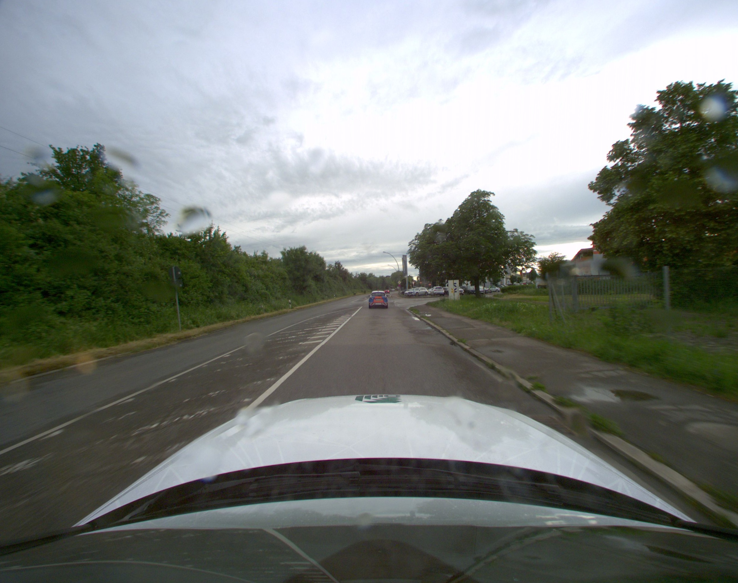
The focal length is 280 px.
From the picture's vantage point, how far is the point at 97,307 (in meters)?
11.9

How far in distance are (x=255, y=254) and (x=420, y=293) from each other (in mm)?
28283

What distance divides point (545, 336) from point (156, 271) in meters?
18.9

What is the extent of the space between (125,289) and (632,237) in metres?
26.2

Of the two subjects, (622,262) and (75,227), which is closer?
(75,227)

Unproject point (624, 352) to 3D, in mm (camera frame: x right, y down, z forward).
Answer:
(4563, 1129, 5025)

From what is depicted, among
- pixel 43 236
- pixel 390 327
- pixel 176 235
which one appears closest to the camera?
pixel 390 327

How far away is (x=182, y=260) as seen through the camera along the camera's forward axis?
19078mm

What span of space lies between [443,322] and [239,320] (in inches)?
482

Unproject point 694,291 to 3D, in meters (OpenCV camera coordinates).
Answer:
(16.50, 0.06, 14.25)

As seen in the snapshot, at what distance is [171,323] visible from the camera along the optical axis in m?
13.7

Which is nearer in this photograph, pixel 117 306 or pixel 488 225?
pixel 117 306

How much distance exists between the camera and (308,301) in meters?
41.0

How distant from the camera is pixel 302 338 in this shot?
9.06 meters

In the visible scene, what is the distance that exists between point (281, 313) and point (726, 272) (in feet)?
88.1

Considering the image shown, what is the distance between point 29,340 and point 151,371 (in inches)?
241

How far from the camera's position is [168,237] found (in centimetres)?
2105

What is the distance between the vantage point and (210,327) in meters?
13.2

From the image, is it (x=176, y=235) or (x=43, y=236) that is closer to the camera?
(x=43, y=236)

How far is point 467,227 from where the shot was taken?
27014 mm

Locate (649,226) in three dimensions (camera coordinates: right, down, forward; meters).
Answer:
(14.48, -3.31, 14.54)

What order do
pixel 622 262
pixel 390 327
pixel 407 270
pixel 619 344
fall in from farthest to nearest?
pixel 407 270 → pixel 622 262 → pixel 390 327 → pixel 619 344

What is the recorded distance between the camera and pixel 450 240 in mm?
25273
